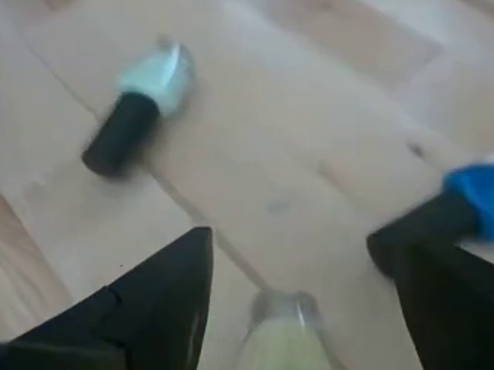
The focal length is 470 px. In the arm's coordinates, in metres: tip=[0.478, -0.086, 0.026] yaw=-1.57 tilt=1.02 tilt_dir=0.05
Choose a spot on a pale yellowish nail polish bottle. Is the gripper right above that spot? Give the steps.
Pale yellowish nail polish bottle: pixel (281, 348)
Where the gripper would land: (310, 311)
Gap right in the image ≈ -0.008 m
Gap up in the image ≈ -0.016 m
Image right, in the arm's axes = (cos(yaw), sin(yaw)) = (cos(-1.57), sin(-1.57)) = (0.001, -1.000)
Image up, in the arm's axes = (-sin(yaw), cos(yaw)) = (1.000, 0.001)
Move = gap right × image right + gap up × image up = -0.008 × (0.001, -1.000) + (-0.016) × (1.000, 0.001) = (-0.016, 0.008) m
Goal = tip + move = (0.478, -0.086) + (-0.016, 0.008) = (0.462, -0.078) m
Distance to move = √((-0.016)² + 0.008²) = 0.018 m
Lined up (within 0.02 m)? 0.018 < 0.02, so yes
